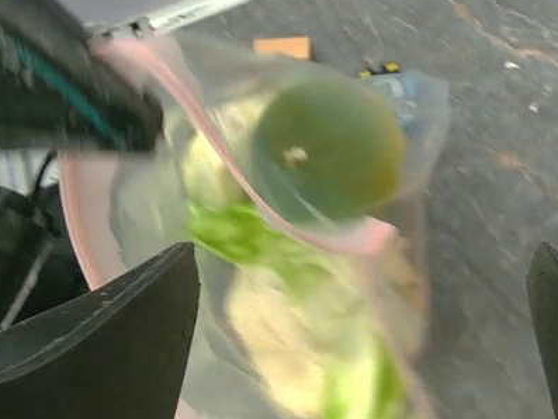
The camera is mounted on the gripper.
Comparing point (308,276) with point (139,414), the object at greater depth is point (308,276).
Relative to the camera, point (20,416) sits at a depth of 0.080 m.
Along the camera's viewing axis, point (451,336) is 0.427 m out.
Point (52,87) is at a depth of 0.151 m.
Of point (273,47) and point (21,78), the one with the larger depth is point (273,47).
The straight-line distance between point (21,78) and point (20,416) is 0.093 m.
